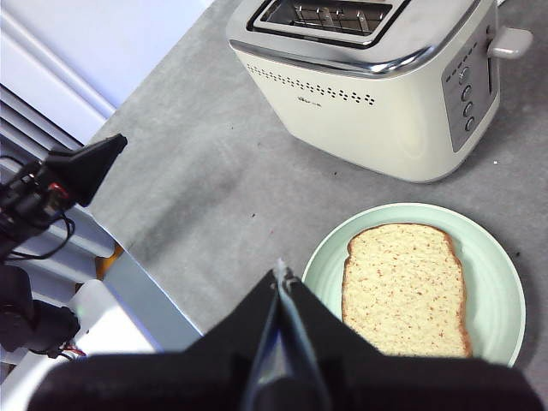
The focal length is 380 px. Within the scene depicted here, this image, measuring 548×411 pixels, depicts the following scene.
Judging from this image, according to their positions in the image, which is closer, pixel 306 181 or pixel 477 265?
pixel 477 265

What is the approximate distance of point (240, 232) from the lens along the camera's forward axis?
0.510 meters

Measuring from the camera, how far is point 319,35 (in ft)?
1.111

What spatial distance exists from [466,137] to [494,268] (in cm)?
12.8

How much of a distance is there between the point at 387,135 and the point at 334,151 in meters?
0.116

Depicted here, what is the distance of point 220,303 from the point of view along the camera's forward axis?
469 mm

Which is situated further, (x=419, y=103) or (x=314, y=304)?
(x=419, y=103)

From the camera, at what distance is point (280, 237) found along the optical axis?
1.567 ft

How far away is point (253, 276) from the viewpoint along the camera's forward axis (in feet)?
1.531

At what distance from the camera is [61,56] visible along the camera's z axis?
3.937 feet

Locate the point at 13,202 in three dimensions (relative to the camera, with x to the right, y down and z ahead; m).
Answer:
(-0.274, -0.002, 0.397)

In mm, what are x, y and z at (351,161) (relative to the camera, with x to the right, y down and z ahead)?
(84, -51, 459)

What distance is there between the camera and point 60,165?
0.406 m

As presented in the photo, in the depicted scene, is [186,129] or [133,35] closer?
[186,129]

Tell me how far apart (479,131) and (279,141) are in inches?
10.40

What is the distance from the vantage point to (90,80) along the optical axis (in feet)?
4.216

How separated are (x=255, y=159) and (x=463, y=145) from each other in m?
0.284

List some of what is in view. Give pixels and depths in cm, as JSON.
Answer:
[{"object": "cream toaster", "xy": [377, 111], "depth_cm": 33.4}, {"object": "bread", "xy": [402, 288], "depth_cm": 36.3}, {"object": "mint-green plate", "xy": [496, 282], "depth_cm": 34.4}]
